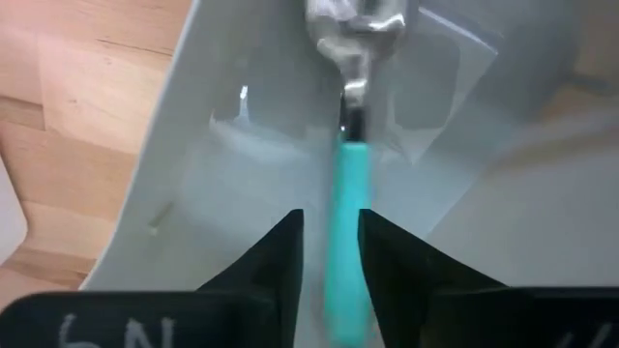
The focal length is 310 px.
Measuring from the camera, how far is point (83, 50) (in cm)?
13.2

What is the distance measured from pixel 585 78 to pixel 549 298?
0.13 meters

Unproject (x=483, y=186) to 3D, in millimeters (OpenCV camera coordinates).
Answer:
(80, 7, 142)

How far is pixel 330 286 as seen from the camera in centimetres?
14.9

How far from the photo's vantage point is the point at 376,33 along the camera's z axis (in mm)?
110

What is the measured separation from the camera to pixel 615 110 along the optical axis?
12.5cm

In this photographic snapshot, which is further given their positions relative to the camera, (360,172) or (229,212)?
(229,212)

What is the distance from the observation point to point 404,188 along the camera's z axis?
0.501 ft

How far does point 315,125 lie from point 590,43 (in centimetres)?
10.9

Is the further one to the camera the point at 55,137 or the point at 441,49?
the point at 55,137

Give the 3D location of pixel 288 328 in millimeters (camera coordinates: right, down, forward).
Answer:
(-4, 34, 69)

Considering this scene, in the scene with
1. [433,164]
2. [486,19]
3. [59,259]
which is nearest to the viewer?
[486,19]

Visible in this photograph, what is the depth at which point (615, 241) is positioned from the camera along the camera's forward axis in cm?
13.3

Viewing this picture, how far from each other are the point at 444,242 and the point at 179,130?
0.14 meters

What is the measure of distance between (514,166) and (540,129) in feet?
0.06

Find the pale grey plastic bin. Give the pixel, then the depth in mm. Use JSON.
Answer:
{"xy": [227, 145], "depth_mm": 145}

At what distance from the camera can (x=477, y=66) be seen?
0.411 feet

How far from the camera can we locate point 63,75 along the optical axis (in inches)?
5.39
